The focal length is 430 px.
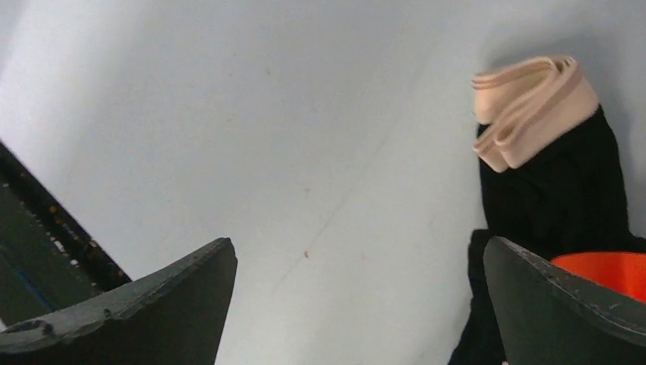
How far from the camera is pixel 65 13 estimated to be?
0.46 metres

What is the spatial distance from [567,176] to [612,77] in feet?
0.26

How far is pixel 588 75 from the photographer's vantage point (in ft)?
0.93

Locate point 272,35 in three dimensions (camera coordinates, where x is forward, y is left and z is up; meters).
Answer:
(0.374, 0.042, 0.126)

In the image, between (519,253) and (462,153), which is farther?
(462,153)

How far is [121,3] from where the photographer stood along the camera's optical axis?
0.43 metres

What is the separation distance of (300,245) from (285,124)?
10.4 centimetres

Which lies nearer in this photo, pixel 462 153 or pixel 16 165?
pixel 462 153

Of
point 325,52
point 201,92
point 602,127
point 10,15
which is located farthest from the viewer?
point 10,15

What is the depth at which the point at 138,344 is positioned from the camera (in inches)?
3.42

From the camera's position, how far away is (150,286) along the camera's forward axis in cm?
10.0

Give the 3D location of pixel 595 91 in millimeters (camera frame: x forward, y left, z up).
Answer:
(280, -189, 63)

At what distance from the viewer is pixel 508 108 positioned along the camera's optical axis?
10.57 inches

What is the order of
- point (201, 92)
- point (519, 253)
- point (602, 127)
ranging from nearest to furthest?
point (519, 253) → point (602, 127) → point (201, 92)

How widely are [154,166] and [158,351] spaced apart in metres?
0.35

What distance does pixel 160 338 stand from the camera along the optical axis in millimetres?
96

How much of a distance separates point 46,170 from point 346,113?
33.5 centimetres

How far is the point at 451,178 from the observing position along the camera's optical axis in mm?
317

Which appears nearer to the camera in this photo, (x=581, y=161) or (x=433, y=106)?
(x=581, y=161)

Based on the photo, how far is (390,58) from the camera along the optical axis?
13.20 inches

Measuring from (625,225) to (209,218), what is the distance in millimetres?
329

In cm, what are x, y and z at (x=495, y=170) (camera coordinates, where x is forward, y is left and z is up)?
(29.0, -12.2, 0.9)

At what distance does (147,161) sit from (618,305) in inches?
16.34
